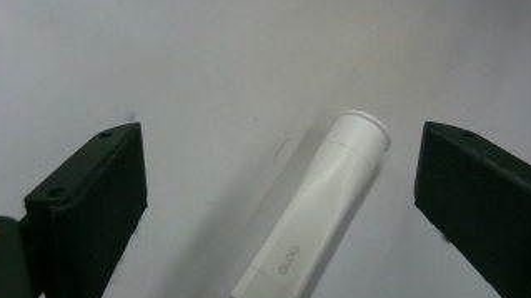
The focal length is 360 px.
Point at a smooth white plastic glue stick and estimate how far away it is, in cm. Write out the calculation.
Position in the image: (268, 290)
Opposite edges: (290, 201), (336, 229)
Size in the image = √((336 − 290)² + (229 − 201)²) = 54 px
Real size ≈ 1.9 cm
Distance = focal length × real size ÷ size in the image = 360 × 1.9 ÷ 54 = 12.7 cm
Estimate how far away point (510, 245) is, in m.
0.071
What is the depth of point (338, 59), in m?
0.202
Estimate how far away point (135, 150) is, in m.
0.090
